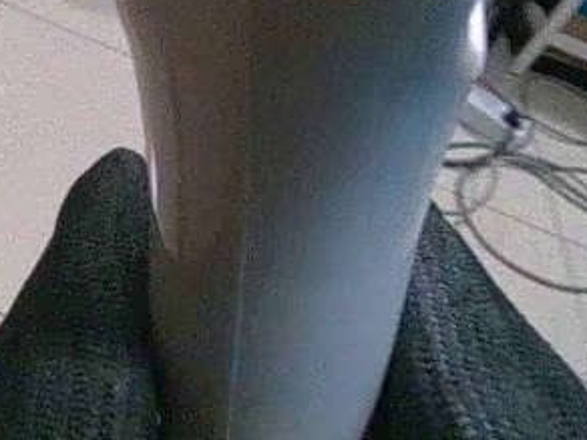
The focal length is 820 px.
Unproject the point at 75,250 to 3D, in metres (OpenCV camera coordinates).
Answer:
(-0.019, 0.003, 0.069)

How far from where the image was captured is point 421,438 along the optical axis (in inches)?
2.47

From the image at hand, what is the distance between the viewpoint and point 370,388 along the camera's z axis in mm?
66

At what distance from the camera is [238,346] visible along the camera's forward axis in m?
0.060

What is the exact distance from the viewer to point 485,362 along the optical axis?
0.212 feet

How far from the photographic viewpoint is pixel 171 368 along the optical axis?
65 millimetres

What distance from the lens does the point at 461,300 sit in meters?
0.069

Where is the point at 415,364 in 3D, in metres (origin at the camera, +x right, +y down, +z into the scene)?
(0.009, 0.011, 0.065)

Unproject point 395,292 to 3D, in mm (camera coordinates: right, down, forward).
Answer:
(7, 5, 62)

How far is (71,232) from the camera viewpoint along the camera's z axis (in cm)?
7.2

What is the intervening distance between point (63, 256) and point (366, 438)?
0.096 feet

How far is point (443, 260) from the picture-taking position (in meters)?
0.072

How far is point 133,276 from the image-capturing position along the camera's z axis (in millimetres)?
67
